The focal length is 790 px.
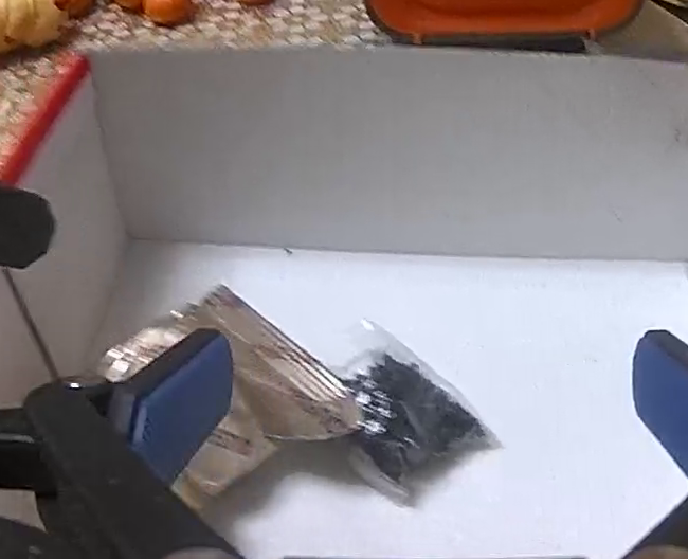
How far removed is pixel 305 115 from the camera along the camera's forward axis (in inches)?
12.63

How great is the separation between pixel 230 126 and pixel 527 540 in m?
0.203

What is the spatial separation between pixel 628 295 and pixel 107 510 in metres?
0.312

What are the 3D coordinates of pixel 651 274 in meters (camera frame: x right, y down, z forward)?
(0.142, 0.000, 0.349)

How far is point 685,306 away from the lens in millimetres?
335

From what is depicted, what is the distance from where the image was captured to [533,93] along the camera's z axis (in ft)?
0.985

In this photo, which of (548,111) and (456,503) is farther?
(548,111)

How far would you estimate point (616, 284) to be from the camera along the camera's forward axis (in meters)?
0.347

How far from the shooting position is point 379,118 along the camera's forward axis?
0.317 m

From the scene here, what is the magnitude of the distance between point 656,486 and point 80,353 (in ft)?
0.787

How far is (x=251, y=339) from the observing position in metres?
0.280

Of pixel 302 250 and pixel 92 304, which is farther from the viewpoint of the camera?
pixel 302 250

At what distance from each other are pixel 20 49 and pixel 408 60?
1.209ft

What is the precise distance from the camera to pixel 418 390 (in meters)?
0.292

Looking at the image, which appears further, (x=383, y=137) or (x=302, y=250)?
(x=302, y=250)

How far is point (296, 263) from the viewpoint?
369mm

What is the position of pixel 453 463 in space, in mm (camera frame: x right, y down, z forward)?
(40, 70, 291)

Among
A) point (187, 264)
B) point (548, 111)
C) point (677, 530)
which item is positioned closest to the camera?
point (677, 530)

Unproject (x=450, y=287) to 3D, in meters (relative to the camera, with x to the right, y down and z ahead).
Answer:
(0.047, 0.004, 0.354)

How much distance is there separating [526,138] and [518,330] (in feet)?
0.271

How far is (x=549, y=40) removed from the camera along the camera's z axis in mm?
488

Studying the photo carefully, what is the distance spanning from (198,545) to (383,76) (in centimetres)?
26.2

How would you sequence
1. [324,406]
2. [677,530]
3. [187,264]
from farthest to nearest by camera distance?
[187,264]
[324,406]
[677,530]
